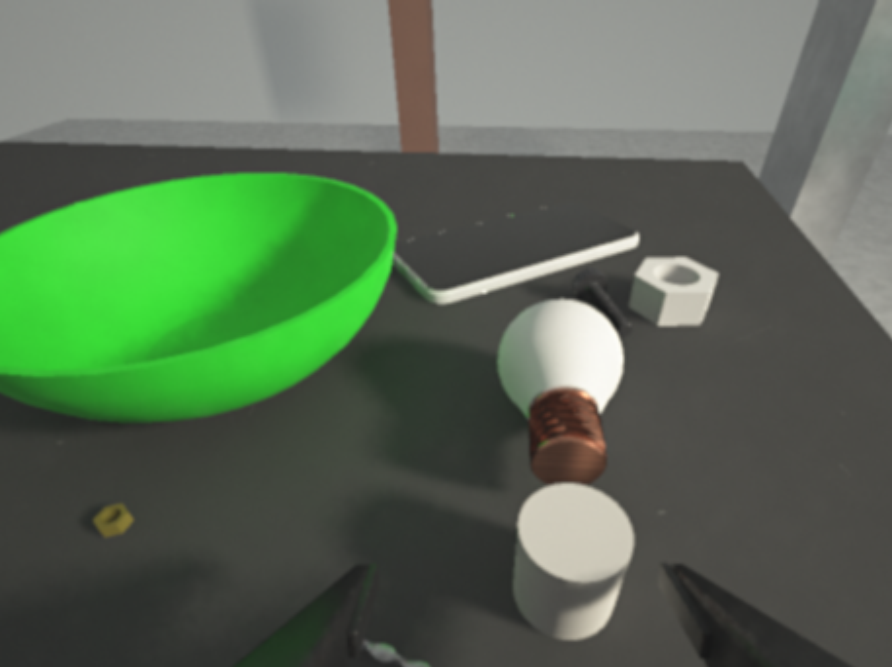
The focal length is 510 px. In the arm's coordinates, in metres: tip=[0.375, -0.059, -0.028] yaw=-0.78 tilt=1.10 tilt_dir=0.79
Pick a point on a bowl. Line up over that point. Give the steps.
Bowl: at (174, 295)
Going straight down, the gripper lands at: (512, 631)
Error right in the picture ≈ -0.180 m
Error up in the picture ≈ 0.179 m
Picture right, in the arm's axes = (cos(yaw), sin(yaw)) = (cos(-0.78), sin(-0.78)) = (0.711, -0.703)
Picture up, in the arm's axes = (-sin(yaw), cos(yaw)) = (0.703, 0.711)
Move = error right × picture right + error up × picture up = -0.180 × (0.711, -0.703) + 0.179 × (0.703, 0.711) = (-0.002, 0.254) m
New position = tip + move = (0.375, -0.059) + (-0.002, 0.254) = (0.373, 0.195) m
Distance to move = √((-0.002)² + 0.254²) = 0.254 m
Lined up before the move (within 0.02 m)? 0.254 ≥ 0.02, so no
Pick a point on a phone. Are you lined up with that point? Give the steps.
Phone: at (508, 250)
Going straight down, the gripper lands at: (512, 631)
Error right in the picture ≈ 0.012 m
Error up in the picture ≈ 0.237 m
Picture right, in the arm's axes = (cos(yaw), sin(yaw)) = (cos(-0.78), sin(-0.78)) = (0.711, -0.703)
Picture up, in the arm's axes = (-sin(yaw), cos(yaw)) = (0.703, 0.711)
Move = error right × picture right + error up × picture up = 0.012 × (0.711, -0.703) + 0.237 × (0.703, 0.711) = (0.175, 0.160) m
New position = tip + move = (0.375, -0.059) + (0.175, 0.160) = (0.550, 0.101) m
Distance to move = √(0.175² + 0.160²) = 0.237 m
Lined up (within 0.02 m)? 0.237 ≥ 0.02, so no
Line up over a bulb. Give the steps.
Bulb: at (563, 387)
Going straight down, the gripper lands at: (512, 631)
Error right in the picture ≈ 0.020 m
Error up in the picture ≈ 0.068 m
Picture right, in the arm's axes = (cos(yaw), sin(yaw)) = (cos(-0.78), sin(-0.78)) = (0.711, -0.703)
Picture up, in the arm's axes = (-sin(yaw), cos(yaw)) = (0.703, 0.711)
Move = error right × picture right + error up × picture up = 0.020 × (0.711, -0.703) + 0.068 × (0.703, 0.711) = (0.062, 0.034) m
New position = tip + move = (0.375, -0.059) + (0.062, 0.034) = (0.437, -0.025) m
Distance to move = √(0.062² + 0.034²) = 0.071 m
Lined up before the move (within 0.02 m)? 0.071 ≥ 0.02, so no
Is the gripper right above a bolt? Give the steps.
Bolt: at (594, 289)
Going straight down, the gripper lands at: (512, 631)
Error right in the picture ≈ 0.055 m
Error up in the picture ≈ 0.179 m
Picture right, in the arm's axes = (cos(yaw), sin(yaw)) = (cos(-0.78), sin(-0.78)) = (0.711, -0.703)
Picture up, in the arm's axes = (-sin(yaw), cos(yaw)) = (0.703, 0.711)
Move = error right × picture right + error up × picture up = 0.055 × (0.711, -0.703) + 0.179 × (0.703, 0.711) = (0.165, 0.089) m
New position = tip + move = (0.375, -0.059) + (0.165, 0.089) = (0.540, 0.030) m
Distance to move = √(0.165² + 0.089²) = 0.187 m
Lined up (within 0.02 m)? 0.187 ≥ 0.02, so no
